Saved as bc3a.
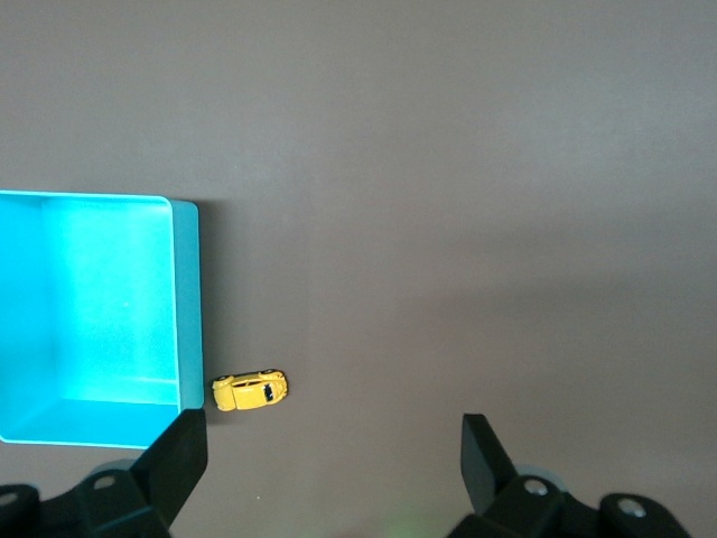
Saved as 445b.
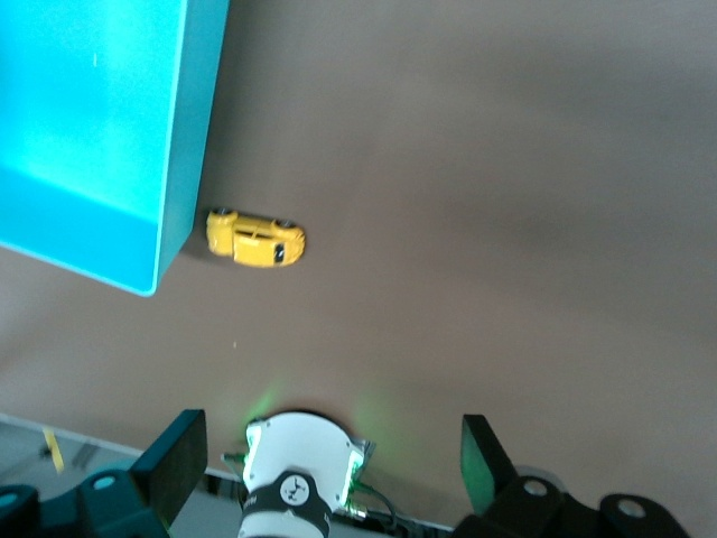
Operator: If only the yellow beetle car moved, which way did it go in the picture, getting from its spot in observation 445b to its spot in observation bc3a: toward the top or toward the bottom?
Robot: toward the bottom
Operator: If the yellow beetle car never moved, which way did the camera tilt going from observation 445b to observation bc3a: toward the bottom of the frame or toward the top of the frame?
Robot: toward the top of the frame
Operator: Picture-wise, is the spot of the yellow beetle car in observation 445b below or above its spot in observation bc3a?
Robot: above
